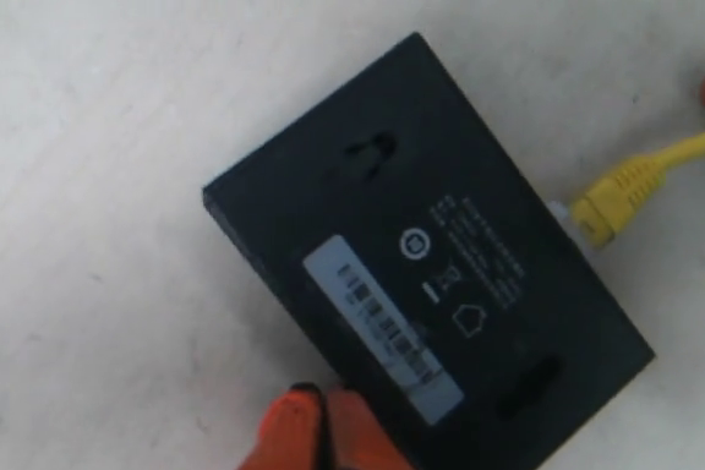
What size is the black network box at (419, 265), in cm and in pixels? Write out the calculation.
True span ≈ 7.6 cm
Endpoints: (308, 114), (555, 449)
Apparent span = √((555 − 308)² + (449 − 114)²) = 416 px
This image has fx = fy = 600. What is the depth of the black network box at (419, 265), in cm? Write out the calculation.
Distance = focal length × true span / apparent span = 600 × 7.6 / 416 = 11.0 cm
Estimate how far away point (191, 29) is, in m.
0.126
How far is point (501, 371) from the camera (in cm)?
11.2
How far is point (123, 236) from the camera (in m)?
0.120
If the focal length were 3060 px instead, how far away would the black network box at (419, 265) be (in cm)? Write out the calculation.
Distance = focal length × true span / apparent span = 3060 × 7.6 / 416 = 55.9 cm
